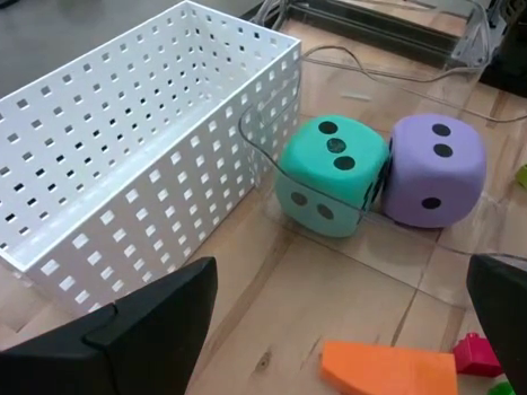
(1) If the teal die at pixel [332, 175] and the purple die at pixel [435, 169] were swept leftward together in the camera's view, which of the teal die at pixel [332, 175] or the purple die at pixel [435, 169] would be at the back, liable to be bumped from behind?
Solution: the purple die
(2) Suppose the frame were flipped horizontally; would the purple die at pixel [435, 169] then be rightward of the teal die at pixel [332, 175]?
Solution: no
